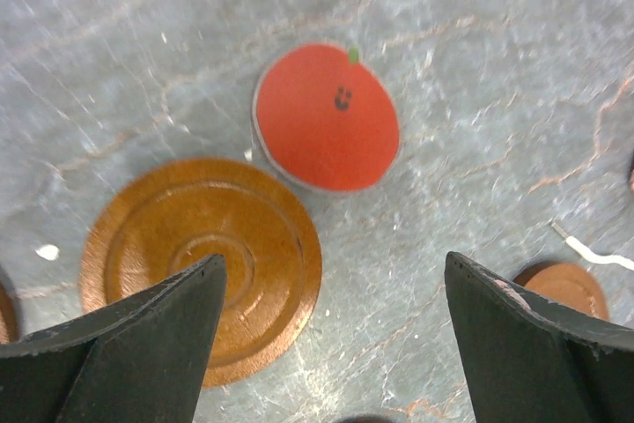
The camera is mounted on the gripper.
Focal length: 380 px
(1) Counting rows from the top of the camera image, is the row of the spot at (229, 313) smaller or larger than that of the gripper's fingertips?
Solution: Larger
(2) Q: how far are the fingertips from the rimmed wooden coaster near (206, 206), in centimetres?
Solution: Approximately 7.2cm
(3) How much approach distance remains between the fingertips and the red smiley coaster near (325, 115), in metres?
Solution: Approximately 0.094m
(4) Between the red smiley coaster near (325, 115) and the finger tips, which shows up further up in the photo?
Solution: The red smiley coaster near (325, 115)
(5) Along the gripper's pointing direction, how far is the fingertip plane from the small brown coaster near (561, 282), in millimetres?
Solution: Approximately 52mm
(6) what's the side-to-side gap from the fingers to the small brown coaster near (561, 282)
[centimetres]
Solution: Right by 16.3cm
